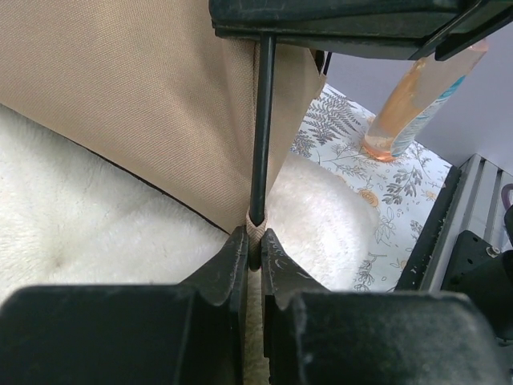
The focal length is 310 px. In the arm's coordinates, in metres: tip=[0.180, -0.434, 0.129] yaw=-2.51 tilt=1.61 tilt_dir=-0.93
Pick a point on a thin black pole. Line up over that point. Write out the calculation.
Thin black pole: pixel (268, 42)
Going straight down, the gripper lands at: (253, 236)
Offset right in the image ≈ -0.015 m (measured in the arm's xy plane; from this camera angle, the point appears right of the landing spot)
Offset up in the image ≈ 0.035 m
Image right, in the arm's axes = (cos(yaw), sin(yaw)) = (cos(-2.51), sin(-2.51)) = (-0.807, -0.590)
Image up, in the arm's axes = (-sin(yaw), cos(yaw)) = (0.590, -0.807)
Move = offset right × image right + offset up × image up = -0.015 × (-0.807, -0.590) + 0.035 × (0.590, -0.807) = (0.033, -0.019) m
Goal = tip + move = (0.180, -0.434) + (0.033, -0.019) = (0.213, -0.453) m
Distance to move = √(0.033² + (-0.019)²) = 0.038 m
Lined up already (within 0.02 m)? 0.038 ≥ 0.02, so no
